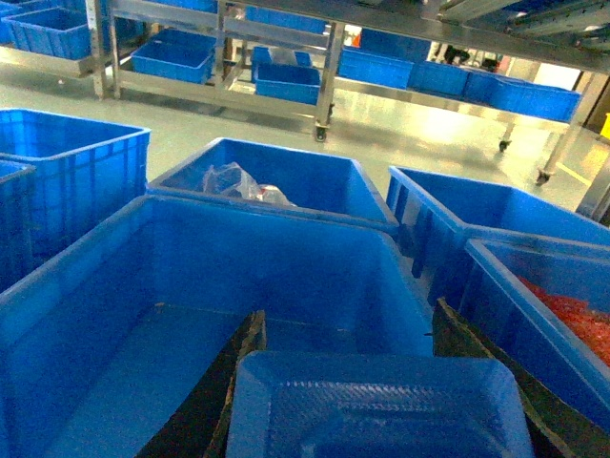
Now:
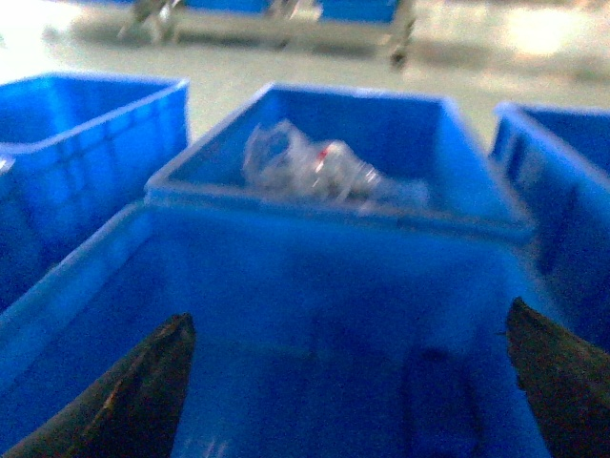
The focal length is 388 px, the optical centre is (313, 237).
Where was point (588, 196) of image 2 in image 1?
[435, 217]
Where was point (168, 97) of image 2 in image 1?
[135, 139]
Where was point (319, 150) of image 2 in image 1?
[260, 187]
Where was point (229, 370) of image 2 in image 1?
[194, 324]
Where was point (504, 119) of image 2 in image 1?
[393, 178]
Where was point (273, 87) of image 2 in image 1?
[223, 139]
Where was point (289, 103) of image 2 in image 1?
[235, 153]
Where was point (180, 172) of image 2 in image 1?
[168, 182]
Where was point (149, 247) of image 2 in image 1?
[147, 227]
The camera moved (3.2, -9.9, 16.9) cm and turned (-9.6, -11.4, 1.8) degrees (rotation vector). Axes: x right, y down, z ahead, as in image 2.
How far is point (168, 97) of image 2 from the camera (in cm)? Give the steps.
Same point in image 1: (135, 139)
Lens distortion: small
Without the rotation = (135, 139) rotated by (9.6, 11.4, -1.8) degrees = (211, 80)
Disparity in x = 211 - 168 = 43 px
Pixels from centre = 211 - 313 = -102 px
Depth = (focal length × move right - pixels from centre × move ahead) / disparity = (388 × 3.2 - (-102) × 16.9) / 43 = (1241.6 - (-1723.8)) / 43 = 2965.4 / 43 = 69.0 cm
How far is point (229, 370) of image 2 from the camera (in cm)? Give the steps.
Same point in image 1: (194, 324)
Lens distortion: small
Without the rotation = (194, 324) rotated by (9.6, 11.4, -1.8) degrees = (278, 258)
Disparity in y = 258 - 370 = -112 px
Pixels from centre = 258 - 237 = 21 px
Depth = (focal length × move down - pixels from centre × move ahead) / disparity = (388 × (-9.9) - 21 × 16.9) / (-112) = (-3841.2 - 354.9) / (-112) = -4196.1 / (-112) = 37.5 cm
